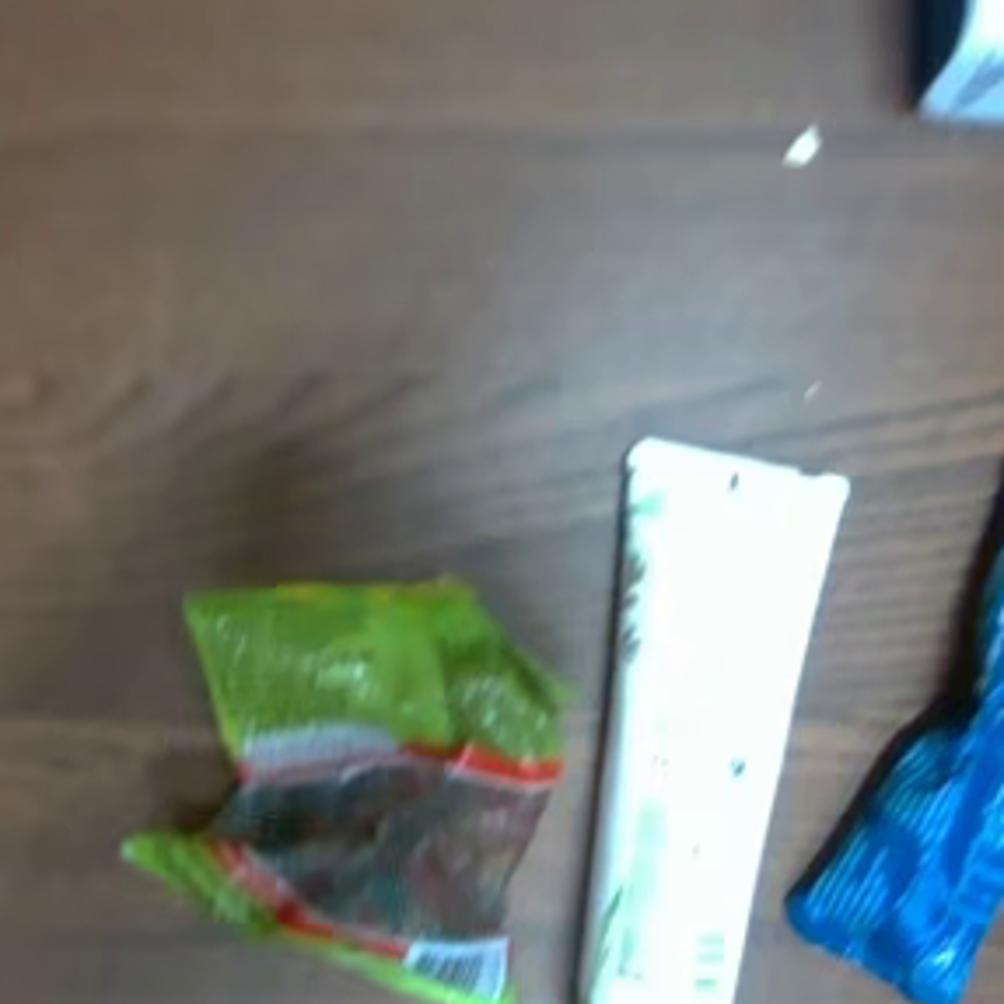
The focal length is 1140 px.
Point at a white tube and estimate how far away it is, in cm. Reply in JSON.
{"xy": [729, 519], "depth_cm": 39.3}
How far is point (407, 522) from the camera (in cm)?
40.6
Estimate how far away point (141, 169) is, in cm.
40.9
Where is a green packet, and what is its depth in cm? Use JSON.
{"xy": [386, 711], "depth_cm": 35.6}
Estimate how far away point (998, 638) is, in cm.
37.7
